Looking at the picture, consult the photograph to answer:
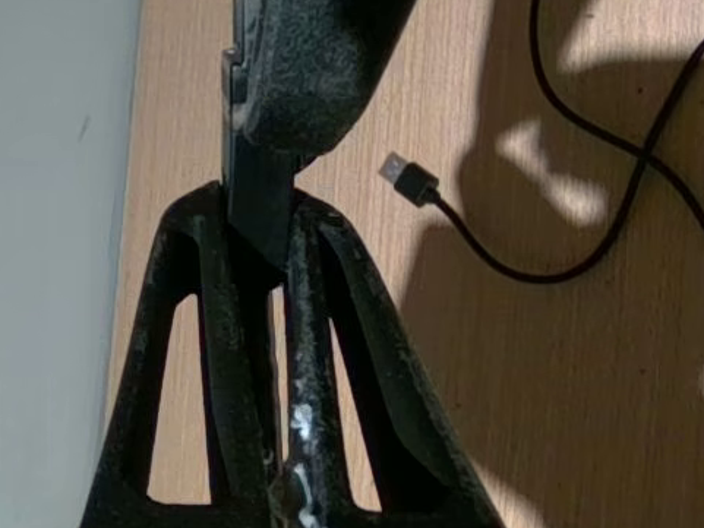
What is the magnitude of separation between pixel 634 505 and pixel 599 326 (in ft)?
0.248

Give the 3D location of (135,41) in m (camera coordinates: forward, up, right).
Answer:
(0.593, 0.142, -0.139)

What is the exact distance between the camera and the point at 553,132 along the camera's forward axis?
1.510ft

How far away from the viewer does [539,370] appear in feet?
1.482

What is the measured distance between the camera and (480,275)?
473 millimetres

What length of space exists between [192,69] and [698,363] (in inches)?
12.97

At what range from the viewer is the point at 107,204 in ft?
1.905

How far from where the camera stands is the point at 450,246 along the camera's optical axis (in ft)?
1.595

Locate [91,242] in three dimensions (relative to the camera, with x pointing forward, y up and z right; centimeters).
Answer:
(57.1, 1.3, -16.1)

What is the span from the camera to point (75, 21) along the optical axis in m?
0.551

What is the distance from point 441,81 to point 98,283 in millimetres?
240

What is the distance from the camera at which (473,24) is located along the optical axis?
491 mm

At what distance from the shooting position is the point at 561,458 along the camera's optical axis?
1.446ft

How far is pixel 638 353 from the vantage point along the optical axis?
0.427 meters

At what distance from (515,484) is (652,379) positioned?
0.255 ft

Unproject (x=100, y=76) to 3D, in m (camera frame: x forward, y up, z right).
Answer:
(0.571, 0.116, -0.156)

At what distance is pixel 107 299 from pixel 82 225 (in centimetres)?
5.1

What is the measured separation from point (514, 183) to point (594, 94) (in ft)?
0.173
